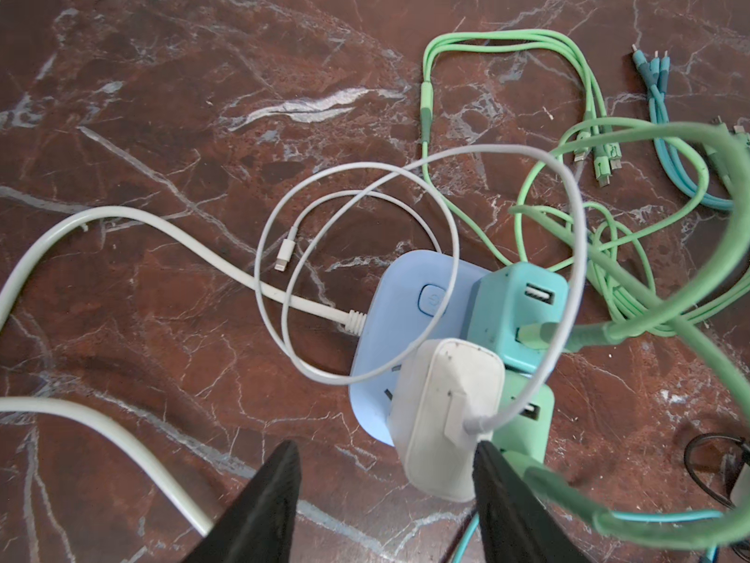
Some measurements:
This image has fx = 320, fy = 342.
Suppose the image were accidentally flipped horizontally. Would the white plug located at (x=450, y=419) then show up to the left or right of the white lead?
A: right
B: left
B

From the camera's view, to catch the teal plug located at (x=509, y=312) before it topples sideways into the white lead, put the support on its left or right side?
A: right
B: left
B

Seen from the camera, would moving rightward make the gripper's sideways miss of the teal plug located at (x=509, y=312) worse?
A: no
B: yes
A

